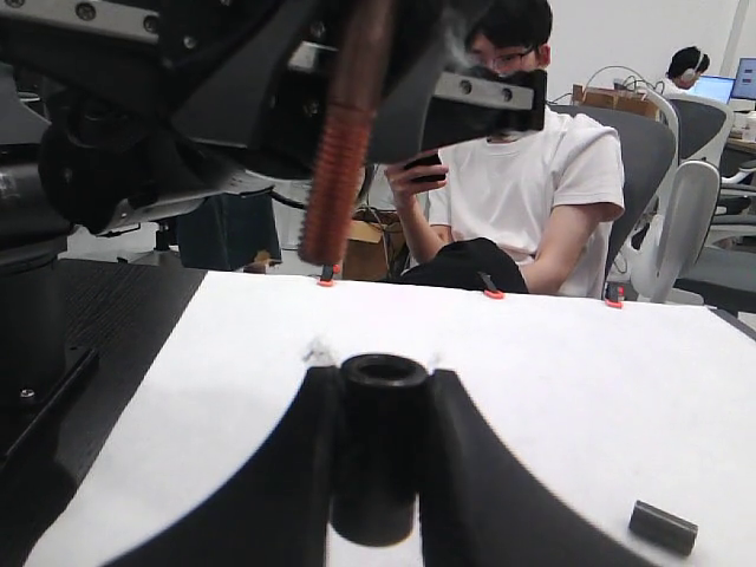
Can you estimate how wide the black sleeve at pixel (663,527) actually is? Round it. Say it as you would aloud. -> Two centimetres
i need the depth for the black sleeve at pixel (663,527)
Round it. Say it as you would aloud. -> Thirty-two centimetres
